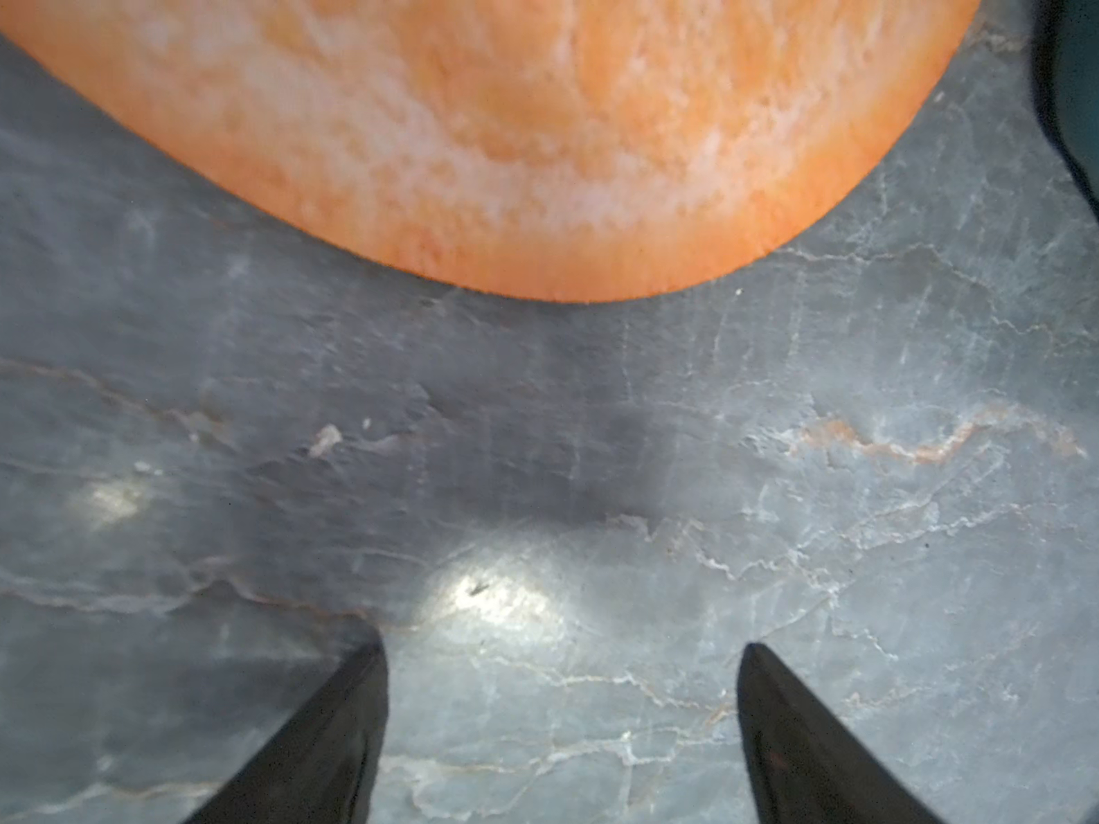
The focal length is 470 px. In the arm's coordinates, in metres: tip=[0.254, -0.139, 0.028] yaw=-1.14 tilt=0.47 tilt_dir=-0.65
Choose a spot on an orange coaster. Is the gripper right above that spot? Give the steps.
Orange coaster: pixel (523, 148)
Going straight down, the gripper lands at: (521, 626)
Offset right in the image: about -0.001 m
Offset up in the image: about 0.093 m
Image right, in the arm's axes = (cos(yaw), sin(yaw)) = (cos(-1.14), sin(-1.14)) = (0.418, -0.909)
Image up, in the arm's axes = (-sin(yaw), cos(yaw)) = (0.909, 0.418)
Move = offset right * image right + offset up * image up = -0.001 * (0.418, -0.909) + 0.093 * (0.909, 0.418) = (0.084, 0.040) m
Goal = tip + move = (0.254, -0.139) + (0.084, 0.040) = (0.338, -0.099) m
Distance to move = sqrt(0.084^2 + 0.040^2) = 0.093 m
Lined up (within 0.02 m)? 0.093 >= 0.02, so no
